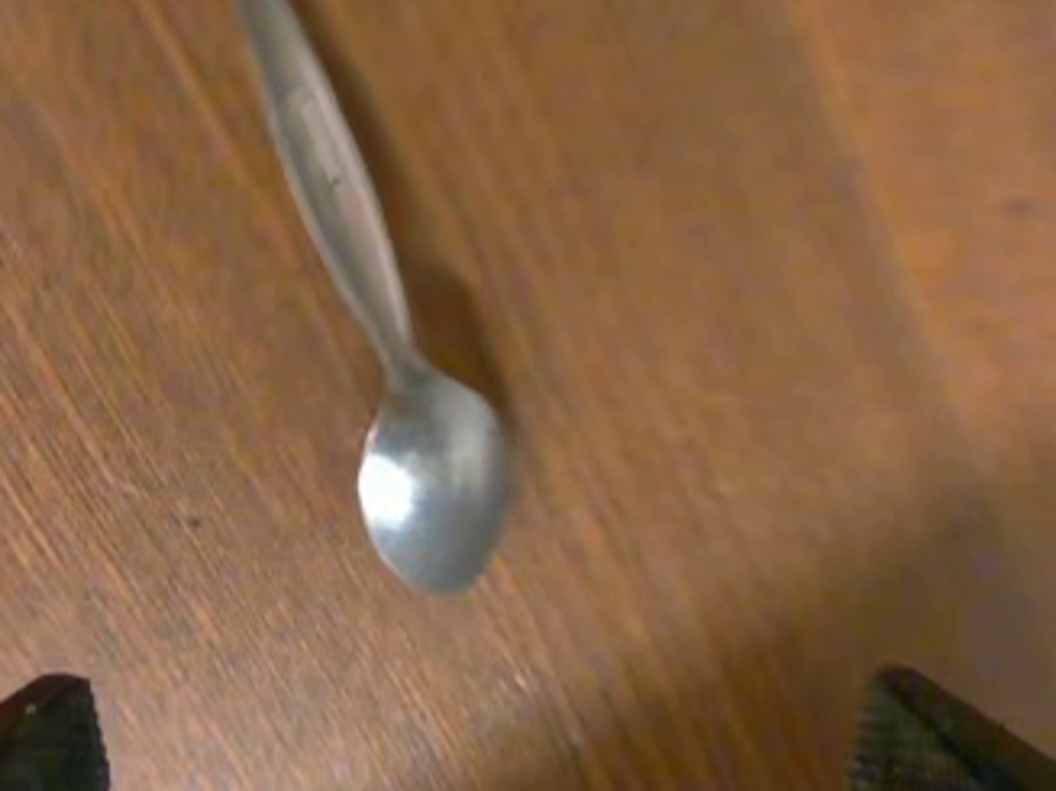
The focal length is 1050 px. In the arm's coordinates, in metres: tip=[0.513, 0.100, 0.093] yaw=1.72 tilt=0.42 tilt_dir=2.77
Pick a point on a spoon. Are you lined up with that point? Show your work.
Spoon: pixel (434, 469)
Where the gripper would land: (366, 502)
Offset right in the image ≈ 0.012 m
Offset up in the image ≈ 0.005 m
Image right, in the arm's axes = (cos(yaw), sin(yaw)) = (cos(1.72), sin(1.72)) = (-0.149, 0.989)
Image up, in the arm's axes = (-sin(yaw), cos(yaw)) = (-0.989, -0.149)
Move = offset right · image right + offset up · image up = 0.012 · (-0.149, 0.989) + 0.005 · (-0.989, -0.149) = (-0.007, 0.011) m
Target = tip + move = (0.513, 0.100) + (-0.007, 0.011) = (0.506, 0.111) m
Distance to move = √((-0.007)² + 0.011²) = 0.013 m
Lined up (within 0.02 m)? 0.013 < 0.02, so yes
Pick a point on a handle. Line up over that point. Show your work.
Handle: pixel (305, 117)
Where the gripper would land: (366, 502)
Offset right in the image ≈ -0.009 m
Offset up in the image ≈ 0.067 m
Image right, in the arm's axes = (cos(yaw), sin(yaw)) = (cos(1.72), sin(1.72)) = (-0.149, 0.989)
Image up, in the arm's axes = (-sin(yaw), cos(yaw)) = (-0.989, -0.149)
Move = offset right · image right + offset up · image up = -0.009 · (-0.149, 0.989) + 0.067 · (-0.989, -0.149) = (-0.065, -0.019) m
Target = tip + move = (0.513, 0.100) + (-0.065, -0.019) = (0.448, 0.081) m
Distance to move = √((-0.065)² + (-0.019)²) = 0.068 m
Lined up before the move (within 0.02 m)? 0.068 ≥ 0.02, so no
